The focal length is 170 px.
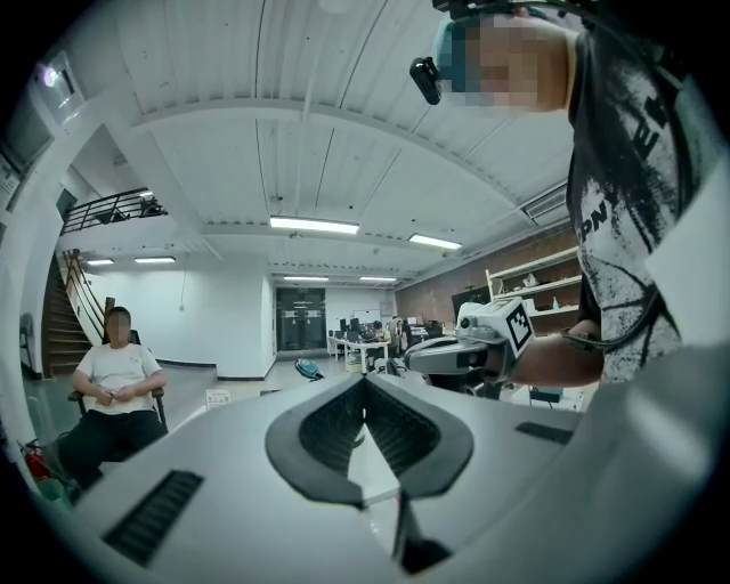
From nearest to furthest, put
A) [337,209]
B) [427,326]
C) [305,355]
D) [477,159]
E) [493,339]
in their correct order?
1. [493,339]
2. [477,159]
3. [337,209]
4. [427,326]
5. [305,355]

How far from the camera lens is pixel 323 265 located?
15.552ft

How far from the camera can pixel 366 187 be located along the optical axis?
2.084m

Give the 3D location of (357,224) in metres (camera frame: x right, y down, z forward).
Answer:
(-0.075, -0.914, 2.288)

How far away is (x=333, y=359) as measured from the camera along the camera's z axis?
4900 millimetres

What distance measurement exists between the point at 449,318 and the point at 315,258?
3892 millimetres

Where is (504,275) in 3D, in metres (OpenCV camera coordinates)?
(2.831, -0.293, 2.866)

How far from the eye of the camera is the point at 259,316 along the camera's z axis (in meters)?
3.431

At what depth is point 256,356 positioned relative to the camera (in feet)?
10.625

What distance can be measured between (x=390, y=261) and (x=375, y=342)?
2.349 m

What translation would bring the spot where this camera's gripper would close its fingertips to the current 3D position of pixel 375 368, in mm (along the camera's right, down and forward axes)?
(277, 1711, 3518)

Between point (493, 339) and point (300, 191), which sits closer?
point (493, 339)

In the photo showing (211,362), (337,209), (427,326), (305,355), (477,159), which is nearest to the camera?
(477,159)

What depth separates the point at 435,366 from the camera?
19.9 centimetres

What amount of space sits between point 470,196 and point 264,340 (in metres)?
4.910

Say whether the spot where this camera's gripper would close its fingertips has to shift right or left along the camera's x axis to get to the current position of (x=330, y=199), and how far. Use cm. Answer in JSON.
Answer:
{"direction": "left", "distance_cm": 47.0}

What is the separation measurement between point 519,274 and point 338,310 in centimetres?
449.0

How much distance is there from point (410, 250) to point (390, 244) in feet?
2.448

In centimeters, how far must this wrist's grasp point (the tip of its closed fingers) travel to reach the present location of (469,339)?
18.5

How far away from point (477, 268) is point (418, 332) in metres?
2.342

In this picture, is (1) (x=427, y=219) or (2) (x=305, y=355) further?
(2) (x=305, y=355)

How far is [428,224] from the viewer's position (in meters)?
3.001

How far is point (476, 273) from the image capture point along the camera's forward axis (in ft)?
12.487

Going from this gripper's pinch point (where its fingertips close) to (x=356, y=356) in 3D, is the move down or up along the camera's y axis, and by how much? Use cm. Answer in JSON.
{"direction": "down", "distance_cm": 154.7}

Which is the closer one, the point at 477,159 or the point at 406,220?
the point at 477,159

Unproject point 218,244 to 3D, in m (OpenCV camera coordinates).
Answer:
(-3.025, -0.953, 2.917)

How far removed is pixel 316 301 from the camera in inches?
200.35
